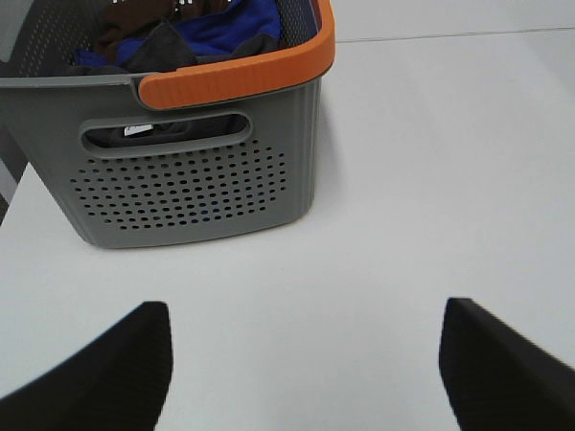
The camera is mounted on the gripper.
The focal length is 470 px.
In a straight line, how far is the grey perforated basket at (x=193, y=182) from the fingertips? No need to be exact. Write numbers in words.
Two hundred eighty-seven millimetres
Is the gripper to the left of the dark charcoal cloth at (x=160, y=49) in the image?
Nope
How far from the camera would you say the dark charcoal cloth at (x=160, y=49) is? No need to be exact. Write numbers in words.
Four hundred seventy-four millimetres
